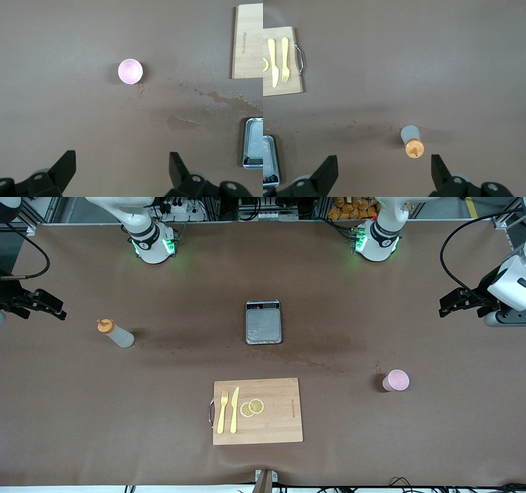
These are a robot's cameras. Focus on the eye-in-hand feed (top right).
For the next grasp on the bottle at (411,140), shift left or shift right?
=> right
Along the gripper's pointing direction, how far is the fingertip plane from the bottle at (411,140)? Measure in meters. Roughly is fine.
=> 0.30 meters
